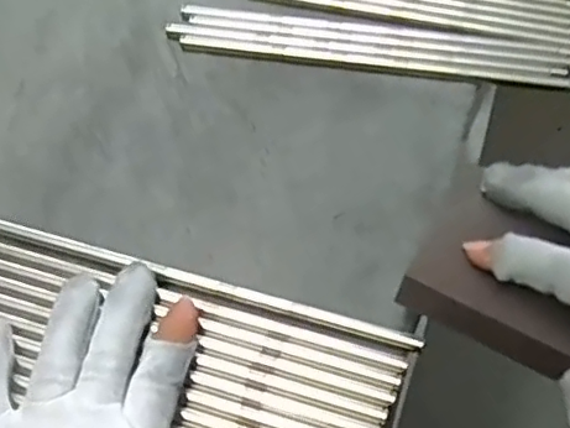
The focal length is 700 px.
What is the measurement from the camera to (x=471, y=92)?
0.384 metres

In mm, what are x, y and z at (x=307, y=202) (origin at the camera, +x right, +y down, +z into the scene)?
(11, -6, 351)

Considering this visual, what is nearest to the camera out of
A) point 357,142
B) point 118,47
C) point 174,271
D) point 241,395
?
point 241,395

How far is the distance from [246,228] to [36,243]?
10.3 cm

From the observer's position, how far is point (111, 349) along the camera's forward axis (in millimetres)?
294

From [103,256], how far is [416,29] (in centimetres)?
21.7

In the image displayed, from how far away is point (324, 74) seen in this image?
388mm

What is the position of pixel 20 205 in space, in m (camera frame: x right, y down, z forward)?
(-0.134, -0.004, 0.359)

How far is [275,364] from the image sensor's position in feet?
0.998

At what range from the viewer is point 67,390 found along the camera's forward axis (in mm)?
287

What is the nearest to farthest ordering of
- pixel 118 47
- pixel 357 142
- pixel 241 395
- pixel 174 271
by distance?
1. pixel 241 395
2. pixel 174 271
3. pixel 357 142
4. pixel 118 47

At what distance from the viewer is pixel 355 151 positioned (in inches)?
14.26

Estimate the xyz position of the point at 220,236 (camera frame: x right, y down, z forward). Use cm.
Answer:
(-3.1, 1.1, 34.2)

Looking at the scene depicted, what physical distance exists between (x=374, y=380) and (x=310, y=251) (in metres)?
0.071

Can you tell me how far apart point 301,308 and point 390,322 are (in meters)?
0.041

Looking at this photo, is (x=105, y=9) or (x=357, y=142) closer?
(x=357, y=142)

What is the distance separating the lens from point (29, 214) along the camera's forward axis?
13.98 inches

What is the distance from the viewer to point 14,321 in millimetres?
323

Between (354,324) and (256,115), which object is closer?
(354,324)

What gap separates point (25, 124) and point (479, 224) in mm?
246

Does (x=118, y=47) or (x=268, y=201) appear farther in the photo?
(x=118, y=47)

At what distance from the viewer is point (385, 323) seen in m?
0.317

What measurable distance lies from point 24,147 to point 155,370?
0.159 m
